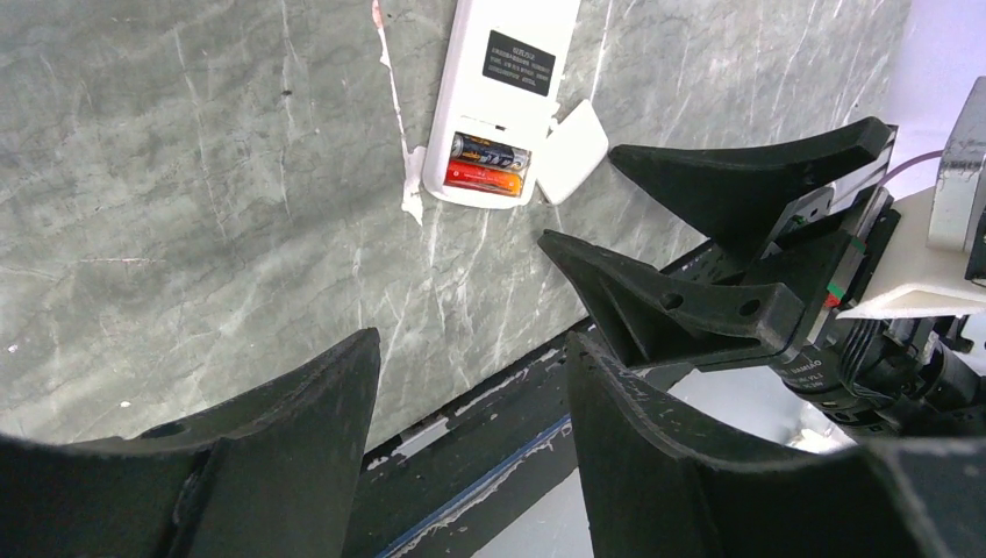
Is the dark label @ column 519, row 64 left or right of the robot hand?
Right
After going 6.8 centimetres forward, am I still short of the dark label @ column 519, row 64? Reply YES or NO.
YES
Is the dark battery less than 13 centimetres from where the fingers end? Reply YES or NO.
YES
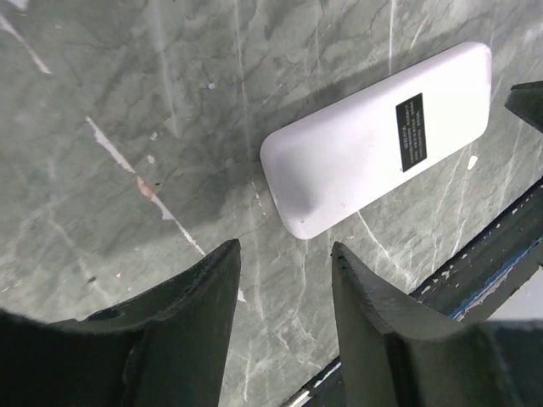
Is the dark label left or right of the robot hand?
Right
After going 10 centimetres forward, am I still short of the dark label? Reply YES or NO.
NO
